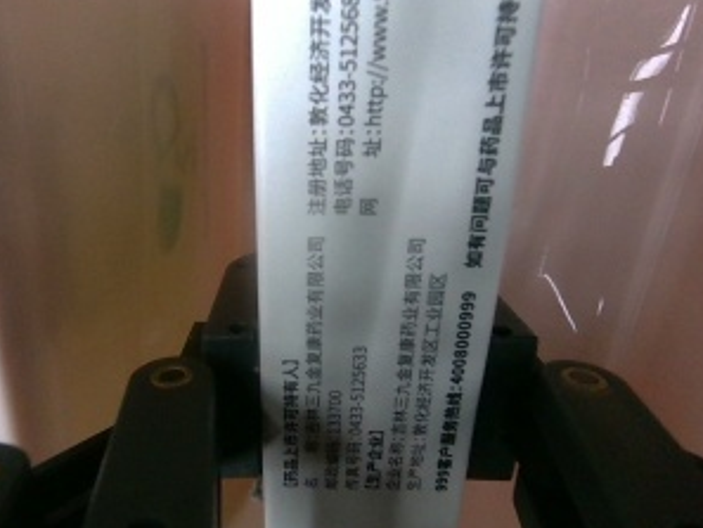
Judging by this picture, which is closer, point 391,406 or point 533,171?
point 391,406

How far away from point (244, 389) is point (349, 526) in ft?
0.095

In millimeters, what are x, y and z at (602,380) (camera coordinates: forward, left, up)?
(78, -36, -17)

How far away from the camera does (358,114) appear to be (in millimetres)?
62

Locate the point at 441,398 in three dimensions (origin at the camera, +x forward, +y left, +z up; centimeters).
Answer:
(7.6, -1.3, -2.0)

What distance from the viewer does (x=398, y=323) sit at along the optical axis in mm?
72

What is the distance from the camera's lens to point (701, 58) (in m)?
0.165

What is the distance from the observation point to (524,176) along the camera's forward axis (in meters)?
0.179

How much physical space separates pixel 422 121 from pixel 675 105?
0.144m

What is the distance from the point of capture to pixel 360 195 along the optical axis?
2.57 inches

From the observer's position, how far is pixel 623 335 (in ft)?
0.653

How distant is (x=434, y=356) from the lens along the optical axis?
0.074 metres

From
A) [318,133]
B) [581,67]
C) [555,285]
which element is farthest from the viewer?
[555,285]

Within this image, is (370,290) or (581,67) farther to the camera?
(581,67)

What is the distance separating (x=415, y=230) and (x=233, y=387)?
0.121 feet

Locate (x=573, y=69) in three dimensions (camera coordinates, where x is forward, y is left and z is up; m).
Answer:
(0.167, -0.068, 0.060)

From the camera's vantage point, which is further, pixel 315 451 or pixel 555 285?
pixel 555 285

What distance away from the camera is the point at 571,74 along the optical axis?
168 millimetres

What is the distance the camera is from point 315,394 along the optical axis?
0.245 feet

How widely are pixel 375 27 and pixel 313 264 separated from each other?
2.9 cm

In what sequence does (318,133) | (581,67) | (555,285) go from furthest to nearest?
(555,285)
(581,67)
(318,133)
